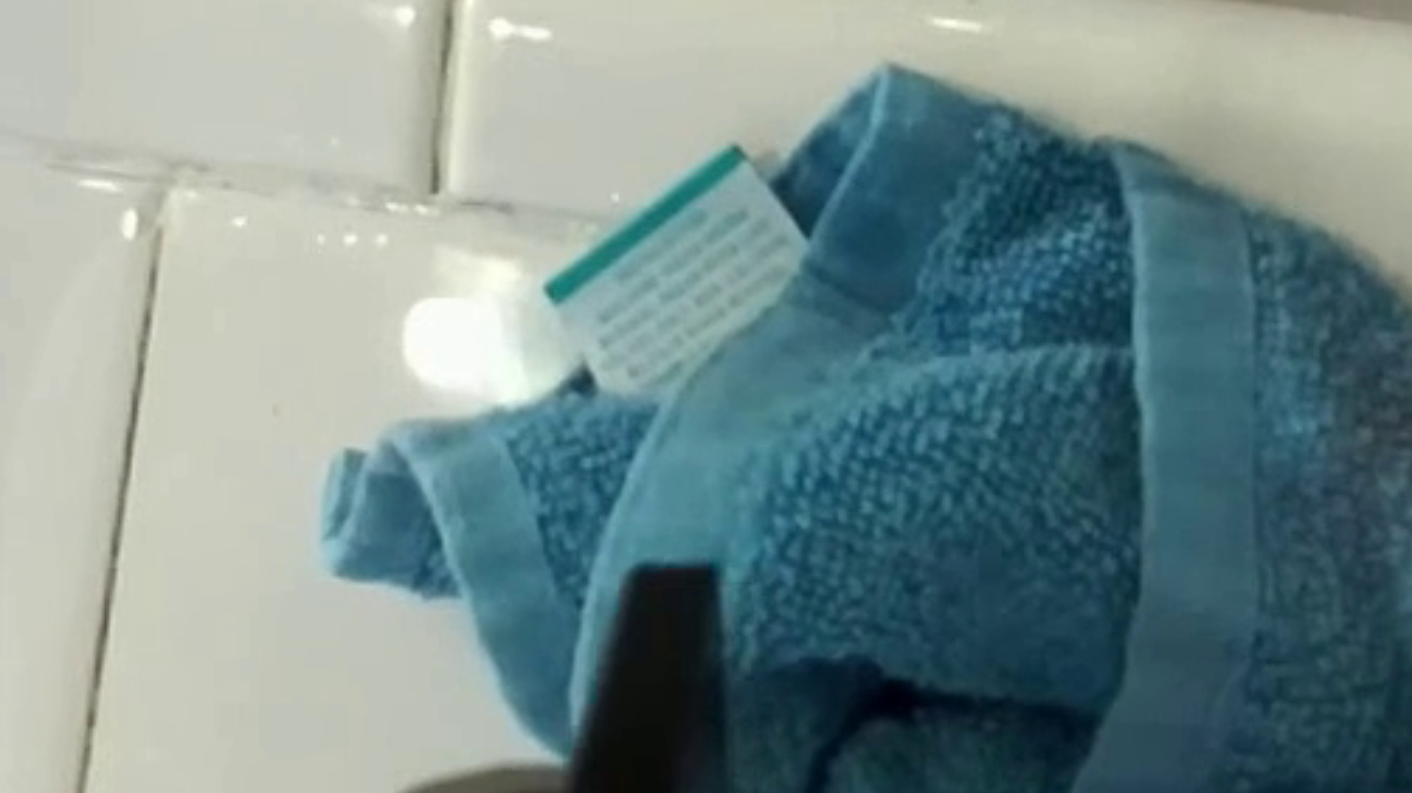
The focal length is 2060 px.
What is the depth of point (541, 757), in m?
0.274
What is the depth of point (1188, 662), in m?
0.218
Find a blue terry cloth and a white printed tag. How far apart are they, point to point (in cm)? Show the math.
Blue terry cloth: pixel (1244, 712), depth ≈ 22.1 cm
White printed tag: pixel (696, 262), depth ≈ 26.0 cm
Offset in the image plane ≈ 8.0 cm
Depth offset = 26.0 − 22.1 = 3.9 cm
Total distance = √(offset in the image plane² + depth offset²) = √(8.0² + 3.9²) = 8.9 cm
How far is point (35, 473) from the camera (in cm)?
27.7
